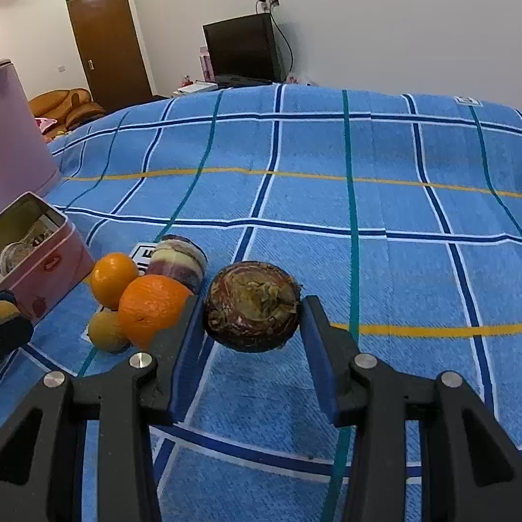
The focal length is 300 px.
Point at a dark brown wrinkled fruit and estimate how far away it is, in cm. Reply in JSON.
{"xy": [253, 299], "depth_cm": 10.9}
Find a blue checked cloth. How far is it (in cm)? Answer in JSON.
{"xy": [366, 194], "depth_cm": 24.2}
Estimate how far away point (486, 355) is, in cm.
11.2
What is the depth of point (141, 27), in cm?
327.4
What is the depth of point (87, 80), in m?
3.362
